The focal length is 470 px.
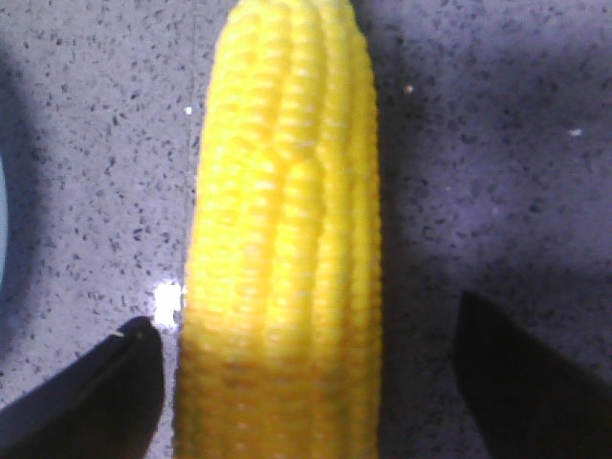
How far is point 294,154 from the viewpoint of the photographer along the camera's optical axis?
9.7cm

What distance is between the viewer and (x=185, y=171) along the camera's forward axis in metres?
0.15

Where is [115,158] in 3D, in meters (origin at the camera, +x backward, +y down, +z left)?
(-0.155, -0.020, 0.061)

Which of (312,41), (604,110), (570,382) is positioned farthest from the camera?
(604,110)

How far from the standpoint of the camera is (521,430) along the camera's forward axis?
8.9 cm

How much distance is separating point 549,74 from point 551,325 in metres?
0.07

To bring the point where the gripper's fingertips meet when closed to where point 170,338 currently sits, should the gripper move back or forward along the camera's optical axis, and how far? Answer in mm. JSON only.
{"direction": "forward", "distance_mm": 32}

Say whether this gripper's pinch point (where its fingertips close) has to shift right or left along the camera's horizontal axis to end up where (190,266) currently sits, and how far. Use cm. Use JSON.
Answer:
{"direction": "left", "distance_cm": 2.8}

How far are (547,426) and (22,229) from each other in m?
0.16

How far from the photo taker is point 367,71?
0.11 m

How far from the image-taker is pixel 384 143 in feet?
0.45

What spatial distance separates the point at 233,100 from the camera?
0.10 m

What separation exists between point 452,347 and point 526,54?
83 millimetres

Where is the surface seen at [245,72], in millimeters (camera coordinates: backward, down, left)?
(-103, -32, 13)

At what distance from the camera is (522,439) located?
0.09 meters

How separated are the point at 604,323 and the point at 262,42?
0.11 meters

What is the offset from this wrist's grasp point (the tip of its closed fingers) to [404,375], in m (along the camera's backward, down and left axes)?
(-0.018, 0.012, -0.026)

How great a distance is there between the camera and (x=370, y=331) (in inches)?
4.05

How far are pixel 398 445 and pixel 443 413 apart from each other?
16 mm

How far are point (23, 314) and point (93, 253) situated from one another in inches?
1.31

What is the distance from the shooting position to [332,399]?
0.311ft

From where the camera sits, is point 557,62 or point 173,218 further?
point 173,218

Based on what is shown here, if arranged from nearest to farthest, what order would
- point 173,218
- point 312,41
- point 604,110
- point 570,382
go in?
1. point 570,382
2. point 312,41
3. point 604,110
4. point 173,218

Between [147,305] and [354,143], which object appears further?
[147,305]

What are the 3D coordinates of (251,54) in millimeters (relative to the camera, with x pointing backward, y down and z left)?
(-103, -36, 11)

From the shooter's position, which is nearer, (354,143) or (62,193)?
(354,143)

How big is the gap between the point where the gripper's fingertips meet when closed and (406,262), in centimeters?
3.8
